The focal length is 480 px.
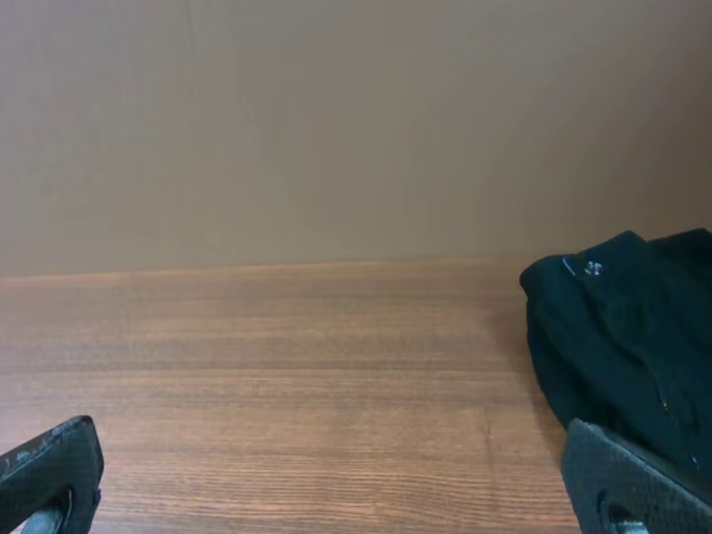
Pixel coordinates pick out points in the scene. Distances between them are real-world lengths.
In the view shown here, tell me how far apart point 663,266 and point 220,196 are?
1.576ft

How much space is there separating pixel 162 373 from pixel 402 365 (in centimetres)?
22.2

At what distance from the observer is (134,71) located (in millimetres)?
542

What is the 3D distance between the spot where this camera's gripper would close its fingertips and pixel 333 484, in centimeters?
24.6

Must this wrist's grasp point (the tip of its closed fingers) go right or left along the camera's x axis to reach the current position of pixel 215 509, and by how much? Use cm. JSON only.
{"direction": "left", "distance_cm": 8.7}

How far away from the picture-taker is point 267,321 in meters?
0.510

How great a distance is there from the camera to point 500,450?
1.088 feet

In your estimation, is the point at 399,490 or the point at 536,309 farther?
the point at 536,309

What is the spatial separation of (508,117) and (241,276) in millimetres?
373

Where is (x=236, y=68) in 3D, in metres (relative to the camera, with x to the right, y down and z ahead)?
(-0.135, -0.223, 0.535)

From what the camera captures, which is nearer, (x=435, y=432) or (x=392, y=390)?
(x=435, y=432)

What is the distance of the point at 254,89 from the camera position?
544 millimetres

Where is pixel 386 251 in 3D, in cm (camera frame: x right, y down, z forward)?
(3.9, -2.0, 63.0)

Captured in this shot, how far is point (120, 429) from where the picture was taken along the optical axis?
0.377 metres

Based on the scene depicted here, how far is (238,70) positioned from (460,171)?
28.1 centimetres

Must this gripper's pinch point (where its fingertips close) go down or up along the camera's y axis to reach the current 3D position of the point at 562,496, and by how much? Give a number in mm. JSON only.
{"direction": "down", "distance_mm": 106}

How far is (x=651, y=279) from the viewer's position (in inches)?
14.92

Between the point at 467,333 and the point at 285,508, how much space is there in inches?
9.32

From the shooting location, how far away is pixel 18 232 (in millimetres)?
649

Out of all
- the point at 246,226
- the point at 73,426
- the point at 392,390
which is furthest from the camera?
the point at 246,226

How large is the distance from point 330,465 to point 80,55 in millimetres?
523

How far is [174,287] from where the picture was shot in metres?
0.605

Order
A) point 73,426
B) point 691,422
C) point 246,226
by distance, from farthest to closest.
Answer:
point 246,226 > point 691,422 > point 73,426

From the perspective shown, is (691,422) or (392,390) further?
(392,390)

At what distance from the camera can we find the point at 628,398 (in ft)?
1.012

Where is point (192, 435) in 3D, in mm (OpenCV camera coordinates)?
(-126, 130, 366)

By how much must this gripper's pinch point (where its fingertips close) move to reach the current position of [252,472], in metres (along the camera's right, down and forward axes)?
(-0.068, 0.107, 0.234)
